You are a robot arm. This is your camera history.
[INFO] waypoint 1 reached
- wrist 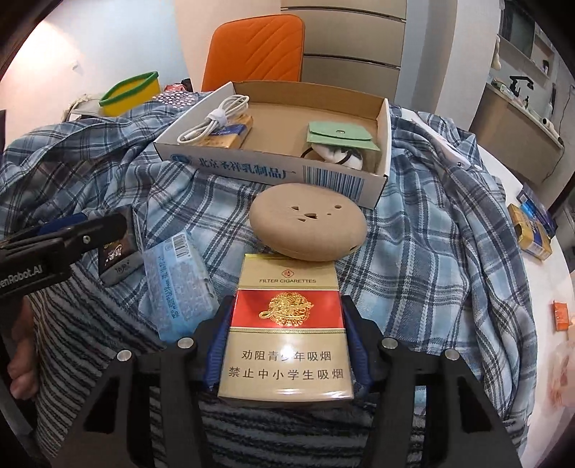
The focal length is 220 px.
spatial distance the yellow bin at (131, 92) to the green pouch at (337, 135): 15.7 in
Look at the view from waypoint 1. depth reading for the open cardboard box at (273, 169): 7.0 in
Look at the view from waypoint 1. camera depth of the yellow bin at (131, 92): 10.6 in
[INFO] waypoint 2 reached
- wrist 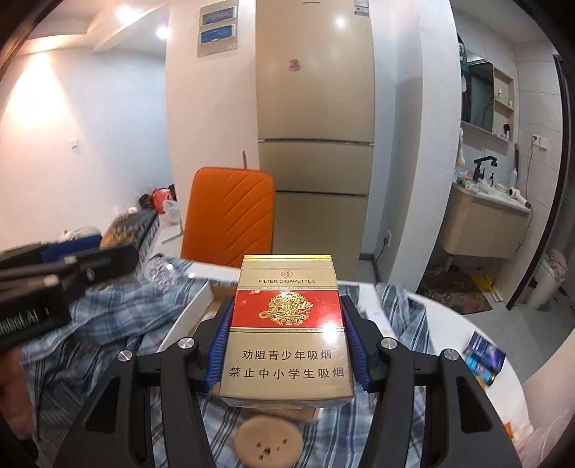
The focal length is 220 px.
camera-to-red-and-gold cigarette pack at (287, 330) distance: 3.7 in
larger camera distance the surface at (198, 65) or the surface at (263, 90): the surface at (198, 65)
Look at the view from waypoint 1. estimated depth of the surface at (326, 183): 6.7 in
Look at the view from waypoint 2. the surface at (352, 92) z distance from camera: 29.1 in
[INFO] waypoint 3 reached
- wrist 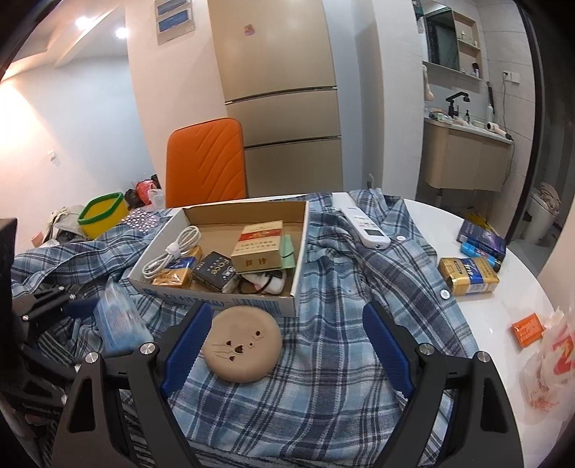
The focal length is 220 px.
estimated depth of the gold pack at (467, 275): 7.9 in
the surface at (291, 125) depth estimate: 36.1 in
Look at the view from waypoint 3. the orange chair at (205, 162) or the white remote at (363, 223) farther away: the orange chair
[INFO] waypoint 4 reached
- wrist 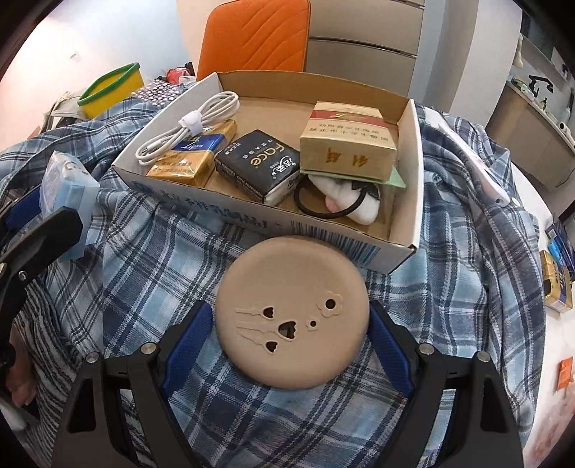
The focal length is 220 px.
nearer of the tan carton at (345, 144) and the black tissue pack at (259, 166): the tan carton
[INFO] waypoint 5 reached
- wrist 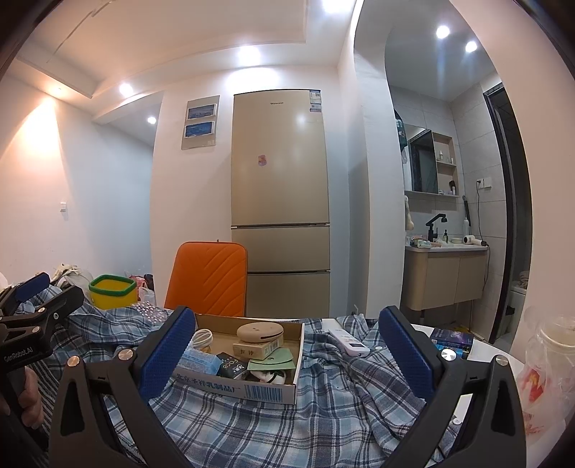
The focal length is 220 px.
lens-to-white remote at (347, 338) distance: 14.4 in
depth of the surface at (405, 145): 47.5 in
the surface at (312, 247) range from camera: 45.0 in
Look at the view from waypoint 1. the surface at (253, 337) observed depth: 3.6 in
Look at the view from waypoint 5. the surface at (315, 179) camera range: 44.0 in
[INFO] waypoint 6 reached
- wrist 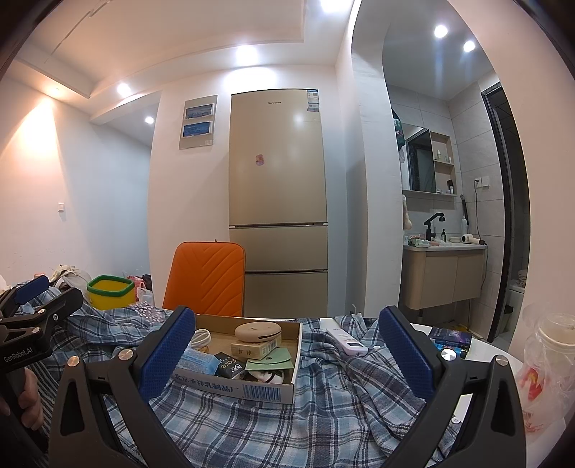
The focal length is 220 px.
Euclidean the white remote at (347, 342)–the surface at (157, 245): 71.8 in
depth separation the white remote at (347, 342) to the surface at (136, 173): 96.4 in
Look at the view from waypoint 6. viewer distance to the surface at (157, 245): 66.0 in
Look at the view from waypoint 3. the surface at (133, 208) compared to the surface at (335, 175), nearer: the surface at (335, 175)
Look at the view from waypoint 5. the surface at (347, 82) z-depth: 51.8 in
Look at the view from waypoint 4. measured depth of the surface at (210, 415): 3.5 in
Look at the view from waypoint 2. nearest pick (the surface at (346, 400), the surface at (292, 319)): the surface at (346, 400)
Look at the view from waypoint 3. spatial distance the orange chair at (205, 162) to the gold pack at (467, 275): 27.6 in
